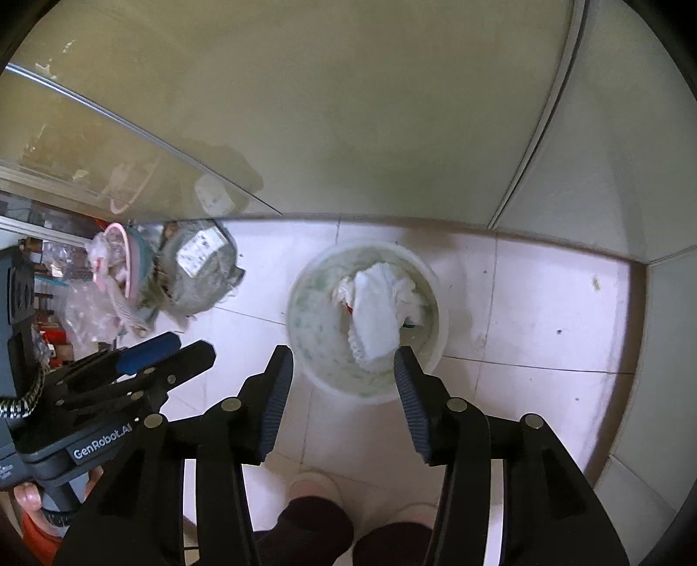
(1) How far would I have to move to get from point [373, 269] to point [401, 82] in a straight line, in mm? A rough figure will do.
Solution: Approx. 227 millimetres.
(2) How far would I have to move to get from point [342, 432] to point [344, 80] in a straight line, in mm? A rough figure will do.
Solution: Approx. 499 millimetres.
(3) How far would I have to move to get from point [199, 84] to point [350, 106] in a straight line, in mm? A rough figure will do.
Solution: Approx. 105 millimetres.
(4) What is the depth value of point [342, 432], in mm? A rough figure will do.
Solution: Approx. 438 millimetres.
(5) How far back from point [199, 84] is point [340, 500] along the optical axis, in mm? A rough figure will do.
Solution: Approx. 294 millimetres.
(6) Depth to point [344, 80], please. Give it in mm. A rough figure will do.
Solution: Approx. 122 millimetres.
